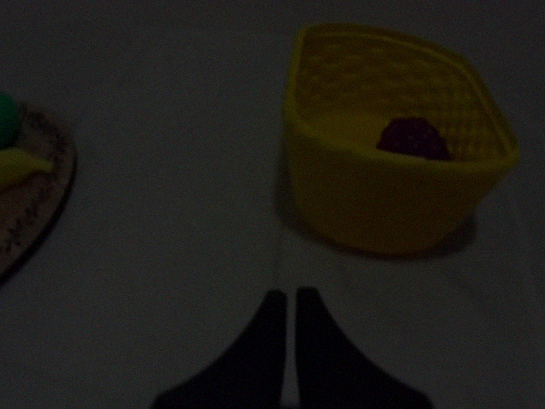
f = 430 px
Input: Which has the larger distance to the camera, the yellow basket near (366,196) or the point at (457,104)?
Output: the point at (457,104)
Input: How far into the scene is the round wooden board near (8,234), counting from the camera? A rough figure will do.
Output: 0.31m
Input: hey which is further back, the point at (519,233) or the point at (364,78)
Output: the point at (364,78)
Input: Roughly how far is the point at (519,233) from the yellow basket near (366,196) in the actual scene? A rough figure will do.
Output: 0.19m
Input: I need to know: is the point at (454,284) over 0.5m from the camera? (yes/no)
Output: no
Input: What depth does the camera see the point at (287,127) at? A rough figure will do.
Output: 0.26m
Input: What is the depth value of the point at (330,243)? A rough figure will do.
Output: 0.33m
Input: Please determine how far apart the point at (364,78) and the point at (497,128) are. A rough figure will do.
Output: 0.16m
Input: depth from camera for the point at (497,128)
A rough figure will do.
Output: 0.30m
